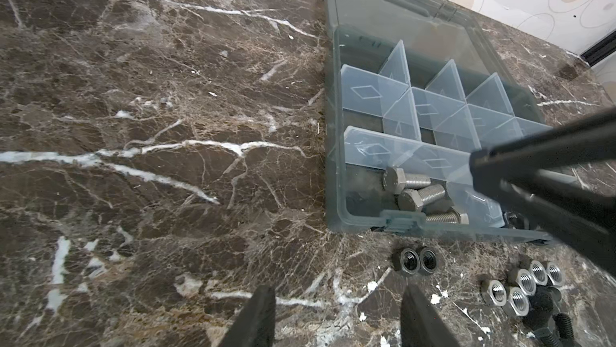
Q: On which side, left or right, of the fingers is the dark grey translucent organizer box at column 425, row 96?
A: right
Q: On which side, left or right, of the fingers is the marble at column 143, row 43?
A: left
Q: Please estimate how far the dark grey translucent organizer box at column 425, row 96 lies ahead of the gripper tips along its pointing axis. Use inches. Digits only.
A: 8.3
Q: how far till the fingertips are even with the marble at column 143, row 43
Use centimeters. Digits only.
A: 20.4
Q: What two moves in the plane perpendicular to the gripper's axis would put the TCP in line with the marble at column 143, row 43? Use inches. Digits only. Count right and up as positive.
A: [-6.9, 2.2]
